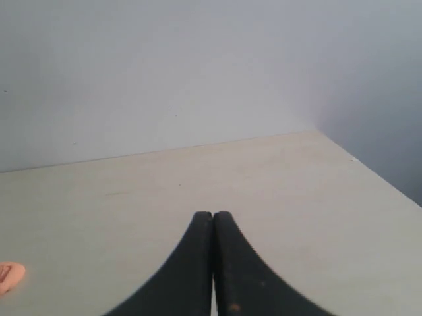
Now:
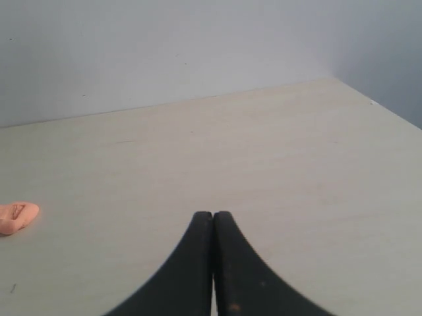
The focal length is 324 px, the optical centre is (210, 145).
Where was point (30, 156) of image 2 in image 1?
[18, 207]
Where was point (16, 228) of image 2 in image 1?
[2, 291]
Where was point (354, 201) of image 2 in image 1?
[334, 270]
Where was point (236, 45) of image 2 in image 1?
[225, 99]
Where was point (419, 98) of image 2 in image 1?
[398, 149]
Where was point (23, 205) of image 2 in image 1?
[9, 266]
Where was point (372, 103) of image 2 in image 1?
[352, 159]
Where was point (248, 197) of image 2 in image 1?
hidden
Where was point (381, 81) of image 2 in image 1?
[362, 134]
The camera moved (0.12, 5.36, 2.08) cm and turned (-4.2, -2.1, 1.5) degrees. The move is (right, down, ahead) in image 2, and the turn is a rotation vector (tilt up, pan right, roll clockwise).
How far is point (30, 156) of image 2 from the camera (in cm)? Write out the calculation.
Match in image 1: (18, 207)
Lens distortion: small
Without the rotation = (18, 207) rotated by (4.2, 2.1, -1.5) degrees = (37, 186)
Parallax in y = 186 - 156 = 30 px
Pixels from centre = 186 - 145 = 41 px
Depth = (focal length * move down - pixels from centre * move ahead) / parallax = (324 * 5.36 - 41 * 2.08) / 30 = (1736.64 - 85.28) / 30 = 1651.36 / 30 = 55.0 cm
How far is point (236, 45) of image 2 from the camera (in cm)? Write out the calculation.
Match in image 1: (225, 99)
Lens distortion: small
Without the rotation = (225, 99) rotated by (4.2, 2.1, -1.5) degrees = (236, 74)
Parallax in y = 74 - 45 = 29 px
Pixels from centre = 74 - 145 = -71 px
Depth = (focal length * move down - pixels from centre * move ahead) / parallax = (324 * 5.36 - (-71) * 2.08) / 29 = (1736.64 - (-147.68)) / 29 = 1884.32 / 29 = 65.0 cm
